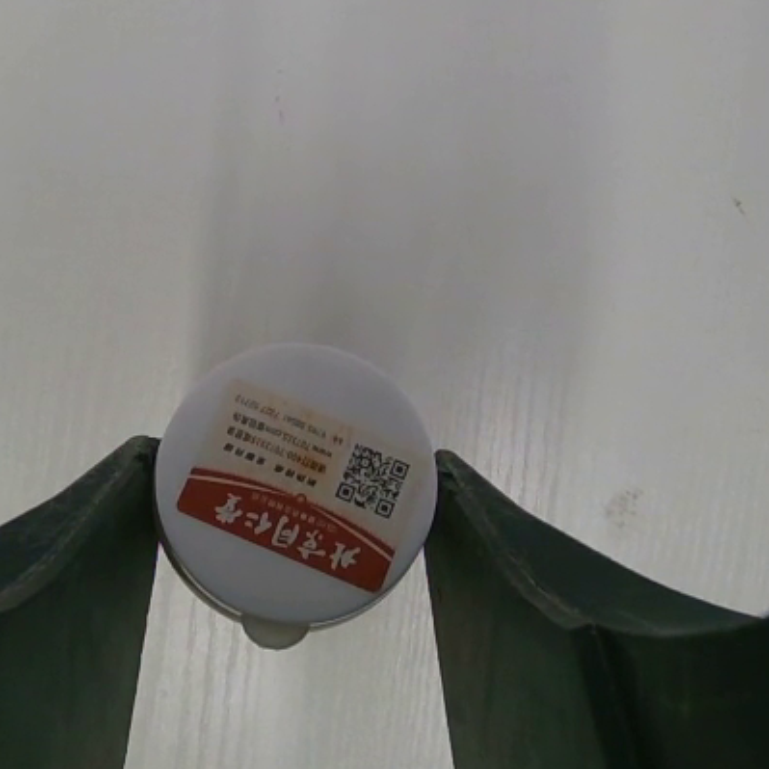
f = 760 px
the lid at pixel column 295, row 461 distance (gripper tips) ... 2.4 cm.
